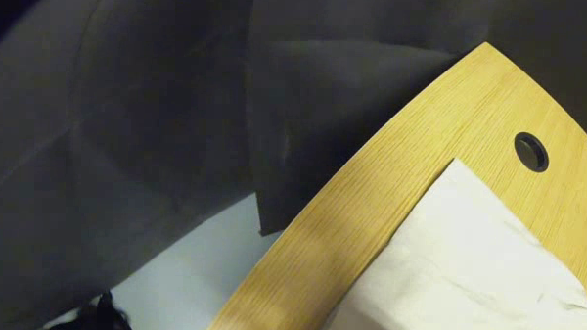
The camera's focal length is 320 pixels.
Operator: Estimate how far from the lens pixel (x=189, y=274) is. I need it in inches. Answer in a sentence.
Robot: The distance from the camera to pixel (x=189, y=274) is 31.8 in.
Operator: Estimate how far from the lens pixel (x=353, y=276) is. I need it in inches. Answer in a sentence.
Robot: The distance from the camera to pixel (x=353, y=276) is 8.6 in.
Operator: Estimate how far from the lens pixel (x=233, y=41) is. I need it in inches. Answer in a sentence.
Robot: The distance from the camera to pixel (x=233, y=41) is 13.2 in.
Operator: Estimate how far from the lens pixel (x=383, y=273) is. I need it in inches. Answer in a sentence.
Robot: The distance from the camera to pixel (x=383, y=273) is 8.5 in.
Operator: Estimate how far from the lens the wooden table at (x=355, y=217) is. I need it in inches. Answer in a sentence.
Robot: The distance from the camera to the wooden table at (x=355, y=217) is 9.5 in.
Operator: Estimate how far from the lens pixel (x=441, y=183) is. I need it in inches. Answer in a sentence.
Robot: The distance from the camera to pixel (x=441, y=183) is 10.2 in.
